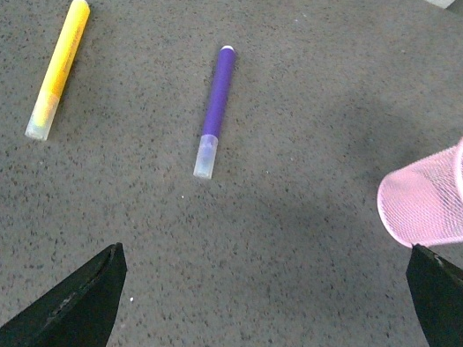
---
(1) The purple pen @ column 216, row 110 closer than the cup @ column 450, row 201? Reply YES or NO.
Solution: NO.
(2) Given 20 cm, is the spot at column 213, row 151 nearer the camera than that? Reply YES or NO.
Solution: NO.
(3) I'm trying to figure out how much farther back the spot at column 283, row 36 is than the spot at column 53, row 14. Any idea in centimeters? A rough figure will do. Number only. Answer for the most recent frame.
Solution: 7
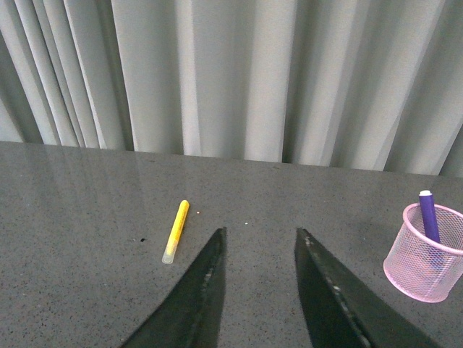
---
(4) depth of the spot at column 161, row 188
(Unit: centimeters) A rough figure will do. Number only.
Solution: 56
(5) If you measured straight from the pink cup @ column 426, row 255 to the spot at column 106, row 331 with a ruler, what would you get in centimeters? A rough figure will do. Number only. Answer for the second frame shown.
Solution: 38
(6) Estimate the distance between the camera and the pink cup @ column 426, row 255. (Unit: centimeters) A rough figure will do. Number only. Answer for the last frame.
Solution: 34
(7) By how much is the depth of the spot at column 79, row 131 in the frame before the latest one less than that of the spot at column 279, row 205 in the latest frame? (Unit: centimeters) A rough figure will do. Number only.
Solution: 25
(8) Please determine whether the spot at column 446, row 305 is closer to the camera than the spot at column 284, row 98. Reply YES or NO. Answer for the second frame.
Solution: YES.
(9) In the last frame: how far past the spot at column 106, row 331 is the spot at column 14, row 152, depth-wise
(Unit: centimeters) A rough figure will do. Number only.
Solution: 35
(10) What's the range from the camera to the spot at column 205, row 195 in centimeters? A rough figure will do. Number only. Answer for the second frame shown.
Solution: 55
